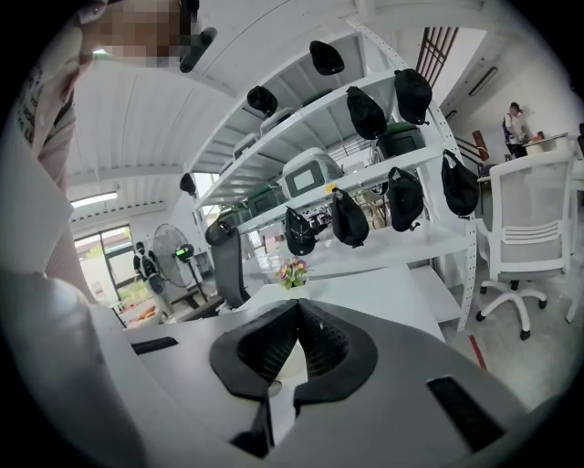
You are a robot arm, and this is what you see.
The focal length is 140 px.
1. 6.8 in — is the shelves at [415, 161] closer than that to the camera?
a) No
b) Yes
a) No
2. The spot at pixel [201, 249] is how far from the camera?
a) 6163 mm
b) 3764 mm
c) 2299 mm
b) 3764 mm
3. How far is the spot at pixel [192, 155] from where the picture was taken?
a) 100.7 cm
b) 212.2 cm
b) 212.2 cm
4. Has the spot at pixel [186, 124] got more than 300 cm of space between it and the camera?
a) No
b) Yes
a) No
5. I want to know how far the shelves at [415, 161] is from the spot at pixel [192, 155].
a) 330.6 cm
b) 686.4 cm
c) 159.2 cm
a) 330.6 cm
